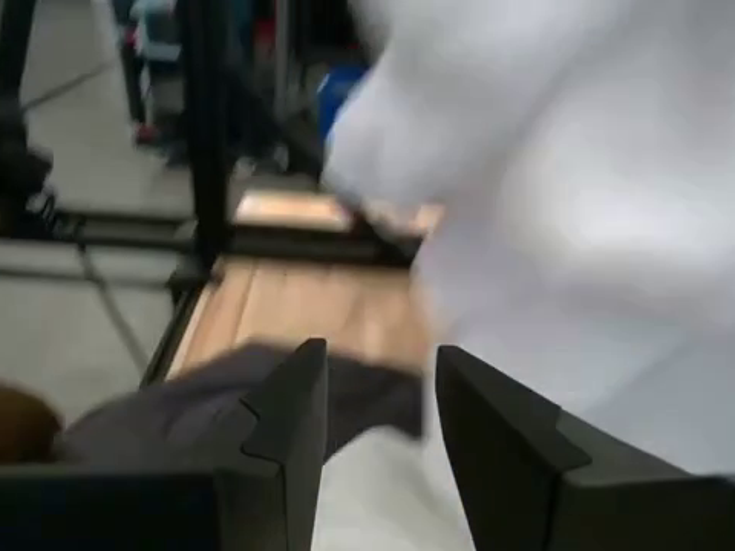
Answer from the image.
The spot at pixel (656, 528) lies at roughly 45 millimetres from the camera.
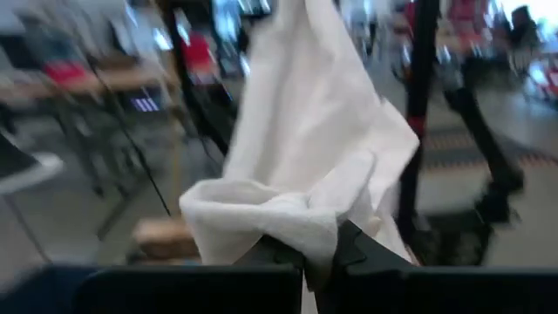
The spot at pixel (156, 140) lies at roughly 2564 millimetres from the camera.
